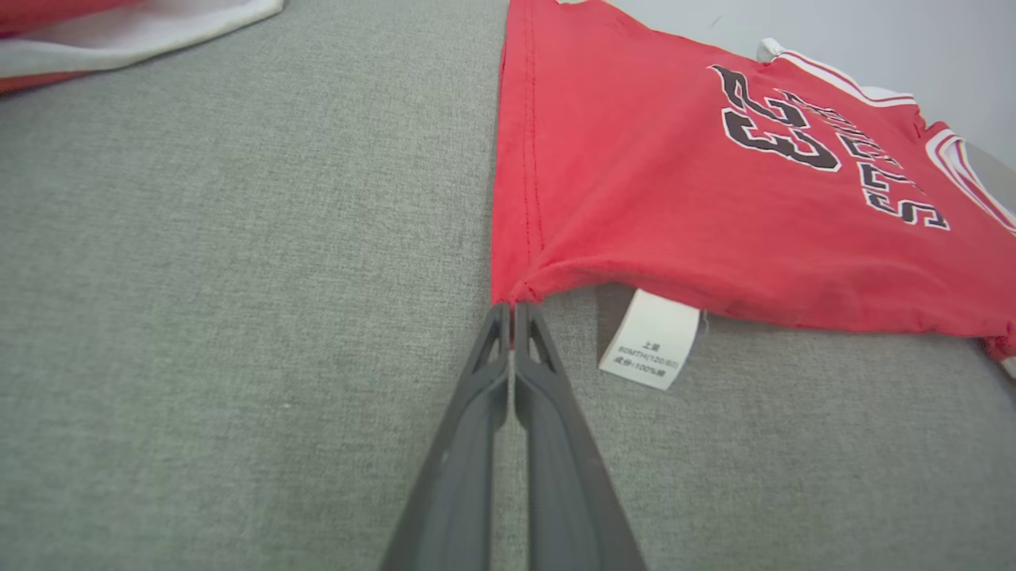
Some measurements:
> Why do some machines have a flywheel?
A flywheel stores rotational energy and helps keep a machine's speed steady.
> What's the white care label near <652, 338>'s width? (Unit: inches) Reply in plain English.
I'd estimate 1.0 inches.
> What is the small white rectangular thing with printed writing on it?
It is a clothing label attached to the garment.
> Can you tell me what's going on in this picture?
A dark two-fingered gripper is at the edge of a red sports-style garment lying on a grey fabric surface, with part of another red and white cloth in the top left corner.
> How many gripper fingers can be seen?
Two gripper fingers can be seen.
